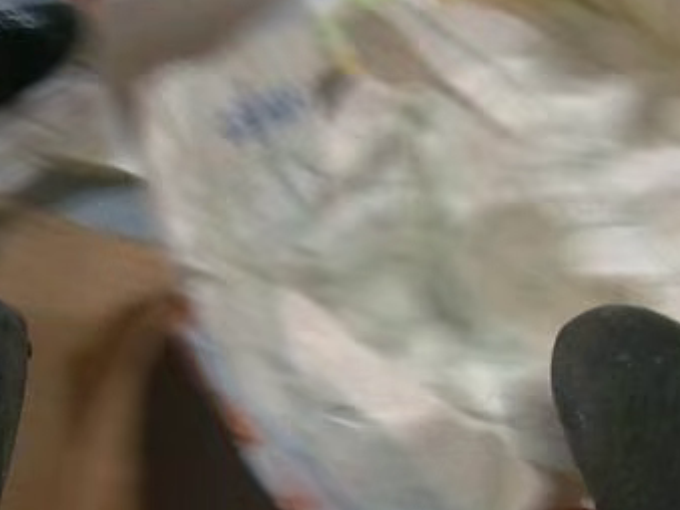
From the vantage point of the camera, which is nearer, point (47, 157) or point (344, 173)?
point (344, 173)

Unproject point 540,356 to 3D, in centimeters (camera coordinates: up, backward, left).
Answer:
(-1.5, -12.1, -2.8)

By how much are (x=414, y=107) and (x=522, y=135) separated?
0.079ft

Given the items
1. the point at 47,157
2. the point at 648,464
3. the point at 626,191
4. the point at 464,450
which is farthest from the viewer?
the point at 47,157

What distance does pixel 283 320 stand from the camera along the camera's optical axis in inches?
4.91

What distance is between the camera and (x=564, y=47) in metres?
0.159

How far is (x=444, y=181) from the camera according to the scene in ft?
0.481

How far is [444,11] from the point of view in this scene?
0.574 ft

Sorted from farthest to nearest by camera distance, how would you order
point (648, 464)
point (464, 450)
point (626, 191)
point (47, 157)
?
point (47, 157) → point (626, 191) → point (464, 450) → point (648, 464)

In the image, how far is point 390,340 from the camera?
0.416ft

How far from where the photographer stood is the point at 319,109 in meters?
0.162

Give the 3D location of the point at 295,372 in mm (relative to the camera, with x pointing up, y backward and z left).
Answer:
(-17, -116, 6)

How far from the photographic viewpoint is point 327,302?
0.436 feet

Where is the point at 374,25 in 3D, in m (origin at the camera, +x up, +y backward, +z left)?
(0.049, -0.180, -0.007)

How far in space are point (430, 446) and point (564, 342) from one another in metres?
0.021

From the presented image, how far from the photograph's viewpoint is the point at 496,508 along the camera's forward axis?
0.102 m

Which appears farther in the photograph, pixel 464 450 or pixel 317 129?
pixel 317 129

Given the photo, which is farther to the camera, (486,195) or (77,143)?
(77,143)

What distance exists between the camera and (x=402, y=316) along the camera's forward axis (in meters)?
0.132

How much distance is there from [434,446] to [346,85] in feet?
0.287

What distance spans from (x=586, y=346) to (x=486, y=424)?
19 mm

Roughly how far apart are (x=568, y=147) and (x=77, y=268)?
0.106 m

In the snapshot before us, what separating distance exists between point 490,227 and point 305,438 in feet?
0.161
